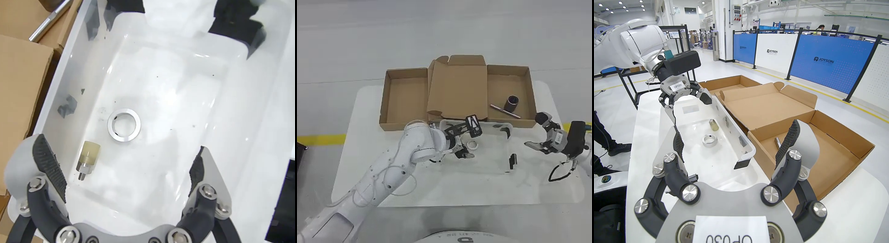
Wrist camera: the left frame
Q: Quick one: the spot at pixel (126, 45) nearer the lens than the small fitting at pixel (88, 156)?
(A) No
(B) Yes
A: A
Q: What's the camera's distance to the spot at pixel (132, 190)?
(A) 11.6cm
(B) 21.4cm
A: B
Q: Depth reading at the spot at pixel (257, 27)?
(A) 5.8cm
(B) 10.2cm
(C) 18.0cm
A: C
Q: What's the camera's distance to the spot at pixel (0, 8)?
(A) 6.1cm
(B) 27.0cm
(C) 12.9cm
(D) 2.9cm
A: B
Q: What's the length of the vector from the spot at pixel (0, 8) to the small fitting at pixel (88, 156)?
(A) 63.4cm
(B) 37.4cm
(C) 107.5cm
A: B
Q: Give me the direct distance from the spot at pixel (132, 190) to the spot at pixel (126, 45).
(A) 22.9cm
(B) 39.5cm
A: A
